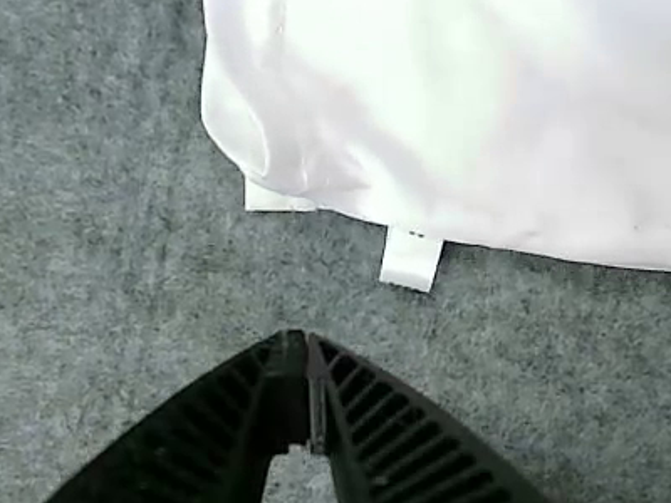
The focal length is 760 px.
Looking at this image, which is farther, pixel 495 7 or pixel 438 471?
pixel 495 7

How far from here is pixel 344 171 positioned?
20.4cm

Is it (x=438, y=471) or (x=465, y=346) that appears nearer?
(x=438, y=471)

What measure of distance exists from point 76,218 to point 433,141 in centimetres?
10.0

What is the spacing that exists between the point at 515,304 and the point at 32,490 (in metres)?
0.16

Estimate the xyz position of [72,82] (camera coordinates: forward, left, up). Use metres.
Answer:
(0.201, 0.069, 0.045)

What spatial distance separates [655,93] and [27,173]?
0.553ft

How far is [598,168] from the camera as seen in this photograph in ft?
0.67

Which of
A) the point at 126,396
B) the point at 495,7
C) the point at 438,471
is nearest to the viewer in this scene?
the point at 438,471

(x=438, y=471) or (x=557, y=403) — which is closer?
(x=438, y=471)

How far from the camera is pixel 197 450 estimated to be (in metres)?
0.10

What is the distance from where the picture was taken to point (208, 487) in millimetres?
96

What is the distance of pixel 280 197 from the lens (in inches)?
8.20

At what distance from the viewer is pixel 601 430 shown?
8.93 inches

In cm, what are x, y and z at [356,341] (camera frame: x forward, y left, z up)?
(22.0, -0.6, -2.6)

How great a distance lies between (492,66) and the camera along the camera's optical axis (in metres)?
0.20

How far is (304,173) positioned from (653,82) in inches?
3.70

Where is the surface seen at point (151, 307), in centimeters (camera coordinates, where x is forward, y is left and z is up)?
(21.8, 5.3, -1.6)

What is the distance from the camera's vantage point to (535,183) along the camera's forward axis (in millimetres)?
204

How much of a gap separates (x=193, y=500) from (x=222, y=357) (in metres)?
0.13

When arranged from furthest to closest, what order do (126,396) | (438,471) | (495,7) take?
(126,396)
(495,7)
(438,471)

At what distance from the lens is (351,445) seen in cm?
10.4

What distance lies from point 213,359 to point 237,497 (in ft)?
0.41
